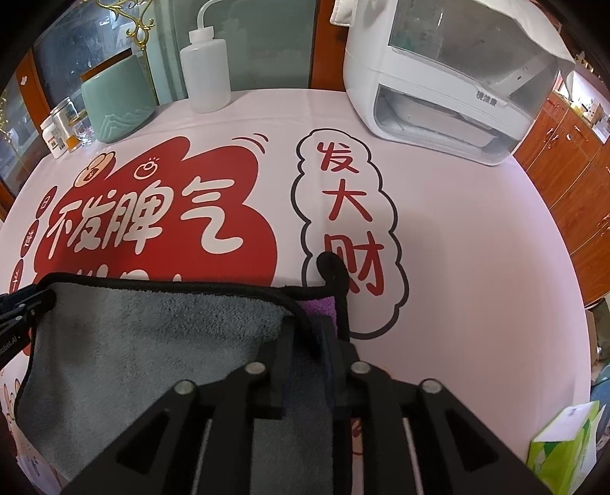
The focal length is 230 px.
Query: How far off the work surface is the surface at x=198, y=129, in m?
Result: Its height is 0.000 metres.
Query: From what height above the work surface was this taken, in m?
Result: The camera is at 0.143 metres.
